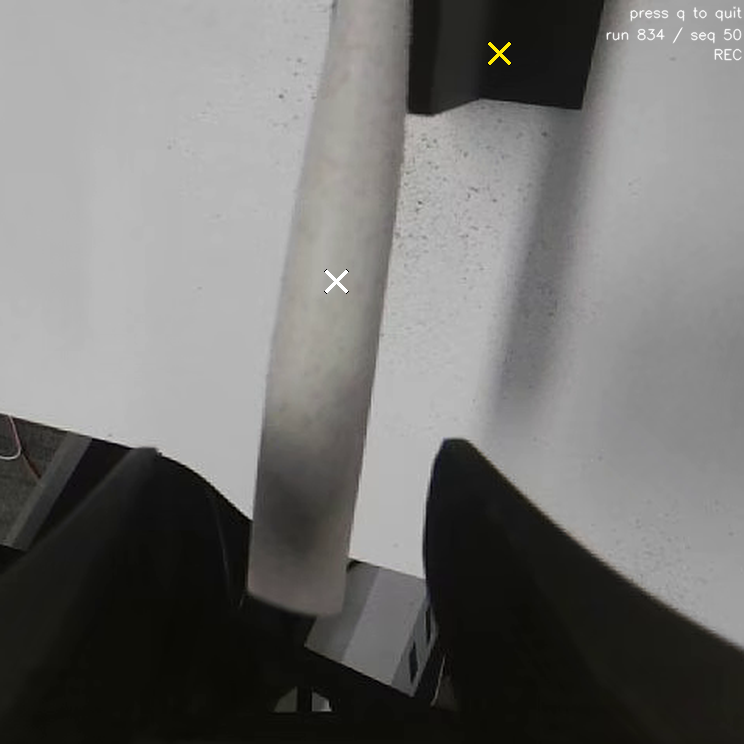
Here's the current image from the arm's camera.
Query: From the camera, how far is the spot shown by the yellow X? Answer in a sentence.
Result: It's roughly 24cm from the lens.
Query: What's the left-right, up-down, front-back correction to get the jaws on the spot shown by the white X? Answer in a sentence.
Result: You'd move 1cm to the right, 3cm up and 2cm forward.
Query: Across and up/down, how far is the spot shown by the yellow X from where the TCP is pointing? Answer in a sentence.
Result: You'd go 6cm to the right and 6cm up.
